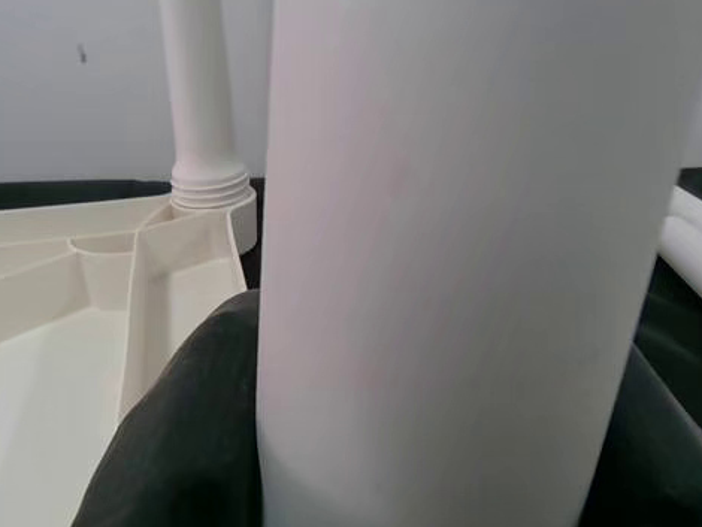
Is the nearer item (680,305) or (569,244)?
(569,244)

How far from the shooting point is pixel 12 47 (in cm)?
43.6

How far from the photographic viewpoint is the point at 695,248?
0.996 ft

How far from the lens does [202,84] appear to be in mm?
336

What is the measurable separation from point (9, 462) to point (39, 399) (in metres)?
0.04

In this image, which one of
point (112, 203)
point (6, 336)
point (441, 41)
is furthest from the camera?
point (112, 203)

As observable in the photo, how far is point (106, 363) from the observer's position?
0.27m

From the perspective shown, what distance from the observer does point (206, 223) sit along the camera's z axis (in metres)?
0.34

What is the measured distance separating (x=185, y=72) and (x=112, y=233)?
0.323 feet

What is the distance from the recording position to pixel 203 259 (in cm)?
32.8

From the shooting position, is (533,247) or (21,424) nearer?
(533,247)

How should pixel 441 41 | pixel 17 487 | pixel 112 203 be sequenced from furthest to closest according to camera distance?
1. pixel 112 203
2. pixel 17 487
3. pixel 441 41

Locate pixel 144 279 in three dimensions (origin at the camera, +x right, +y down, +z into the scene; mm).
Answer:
(-107, 8, 307)

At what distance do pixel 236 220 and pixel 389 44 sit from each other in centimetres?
30.7

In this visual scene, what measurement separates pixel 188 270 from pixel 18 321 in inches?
3.38

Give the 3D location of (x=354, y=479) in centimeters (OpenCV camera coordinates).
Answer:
(0.0, 2.0, 5.5)

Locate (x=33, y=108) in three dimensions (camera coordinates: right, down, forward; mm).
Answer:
(-244, -119, 453)

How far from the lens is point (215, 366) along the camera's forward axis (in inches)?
2.61

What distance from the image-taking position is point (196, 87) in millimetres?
336

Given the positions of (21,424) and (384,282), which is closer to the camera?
(384,282)

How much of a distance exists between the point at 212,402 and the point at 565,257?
3.8cm

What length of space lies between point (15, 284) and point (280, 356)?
0.28m

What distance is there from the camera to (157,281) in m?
0.31
